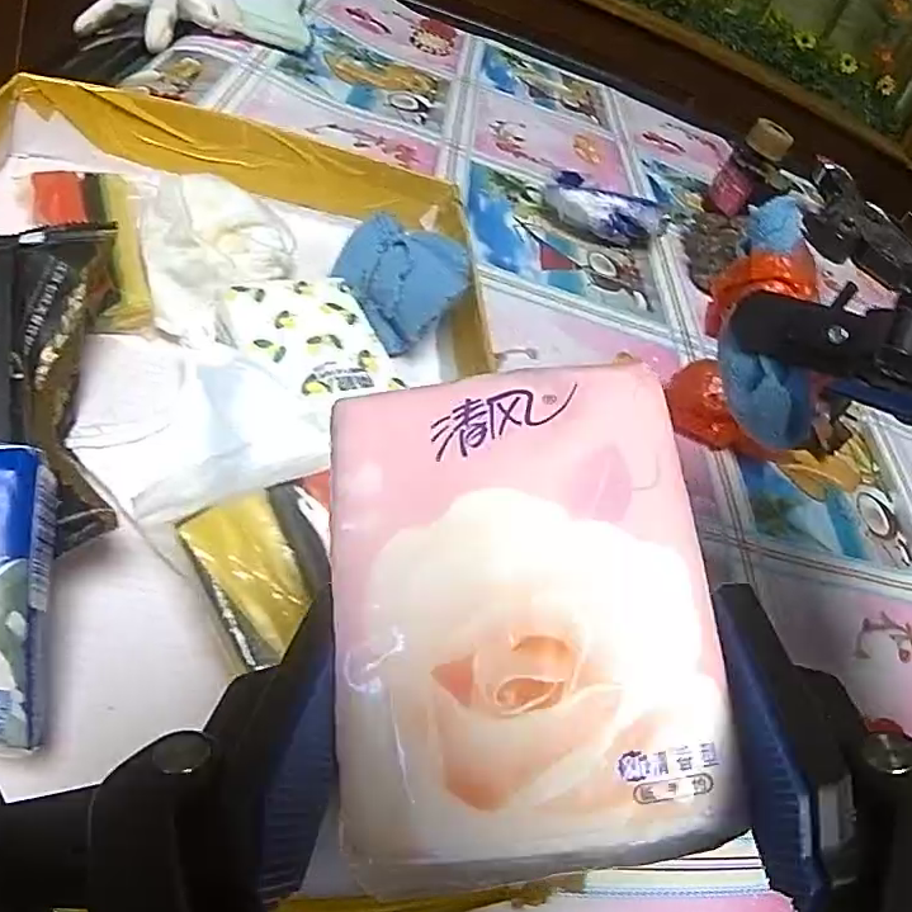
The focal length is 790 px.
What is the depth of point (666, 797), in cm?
9.0
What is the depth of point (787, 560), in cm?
34.3
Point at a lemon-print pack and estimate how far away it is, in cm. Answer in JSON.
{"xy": [307, 329], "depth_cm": 27.2}
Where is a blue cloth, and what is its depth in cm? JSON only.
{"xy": [402, 272], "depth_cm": 30.4}
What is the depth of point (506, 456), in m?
0.116
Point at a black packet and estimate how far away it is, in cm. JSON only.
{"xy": [15, 354], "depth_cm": 19.4}
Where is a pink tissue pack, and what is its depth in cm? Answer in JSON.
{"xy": [523, 582], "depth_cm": 10.3}
